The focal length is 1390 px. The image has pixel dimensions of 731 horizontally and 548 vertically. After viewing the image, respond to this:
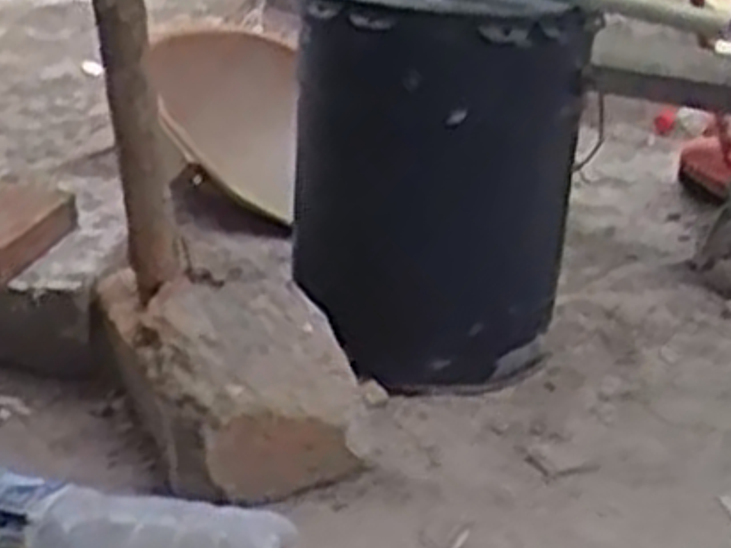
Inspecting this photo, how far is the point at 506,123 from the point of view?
125.3cm

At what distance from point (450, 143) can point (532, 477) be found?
0.31 metres

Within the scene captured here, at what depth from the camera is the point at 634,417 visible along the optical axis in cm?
134.1

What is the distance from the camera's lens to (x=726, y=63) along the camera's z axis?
1.65m

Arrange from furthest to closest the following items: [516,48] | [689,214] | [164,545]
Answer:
1. [689,214]
2. [516,48]
3. [164,545]

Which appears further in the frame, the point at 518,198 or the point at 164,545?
the point at 518,198

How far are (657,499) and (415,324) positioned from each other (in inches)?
12.42

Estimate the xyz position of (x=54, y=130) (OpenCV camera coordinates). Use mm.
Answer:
(-501, -231, 2242)

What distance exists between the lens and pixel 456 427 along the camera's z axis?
1267 millimetres

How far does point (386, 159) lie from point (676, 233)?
62.9 centimetres

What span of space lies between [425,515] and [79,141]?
1.25 m

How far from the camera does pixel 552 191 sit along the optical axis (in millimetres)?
1404

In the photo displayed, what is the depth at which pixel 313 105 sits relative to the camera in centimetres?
135.1

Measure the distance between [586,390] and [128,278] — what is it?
46.8 cm

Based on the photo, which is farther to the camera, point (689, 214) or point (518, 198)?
point (689, 214)

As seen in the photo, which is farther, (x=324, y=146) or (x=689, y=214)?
(x=689, y=214)

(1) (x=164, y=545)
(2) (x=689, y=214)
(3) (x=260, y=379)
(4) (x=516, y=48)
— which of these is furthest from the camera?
(2) (x=689, y=214)

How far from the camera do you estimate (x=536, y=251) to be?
1.37 meters

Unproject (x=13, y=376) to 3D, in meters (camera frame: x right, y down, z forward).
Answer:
(-0.347, 0.101, 1.374)

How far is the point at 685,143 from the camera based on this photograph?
80.51 inches

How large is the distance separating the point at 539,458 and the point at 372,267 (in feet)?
0.87

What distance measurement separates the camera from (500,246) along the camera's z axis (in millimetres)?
1310

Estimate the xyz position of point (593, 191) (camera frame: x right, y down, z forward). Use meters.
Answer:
(0.326, -0.118, 1.991)
